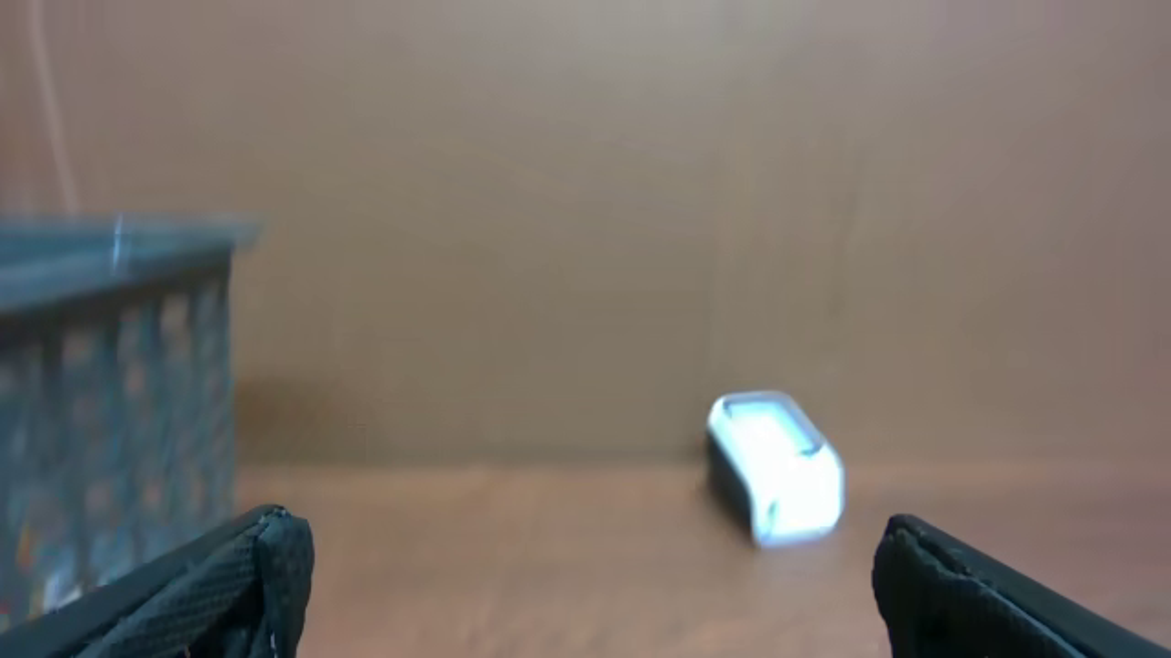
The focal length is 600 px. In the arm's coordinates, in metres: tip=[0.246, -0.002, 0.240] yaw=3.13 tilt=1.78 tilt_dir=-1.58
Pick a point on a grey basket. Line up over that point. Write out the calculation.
Grey basket: at (116, 362)
Spot straight below the gripper: below the picture
Gap right in the picture ≈ -0.221 m
Gap up in the picture ≈ 0.180 m
Picture right, in the arm's axes = (cos(yaw), sin(yaw)) = (cos(3.13), sin(3.13)) = (-1.000, 0.012)
Picture up, in the arm's axes = (-sin(yaw), cos(yaw)) = (-0.012, -1.000)
Move = gap right · picture right + gap up · picture up = -0.221 · (-1.000, 0.012) + 0.180 · (-0.012, -1.000) = (0.219, -0.183) m
New position = tip + move = (0.246, -0.002) + (0.219, -0.183) = (0.465, -0.185) m
Length of the move = √(0.219² + (-0.183)²) = 0.285 m
Already lined up (within 0.02 m)? 0.285 ≥ 0.02, so no
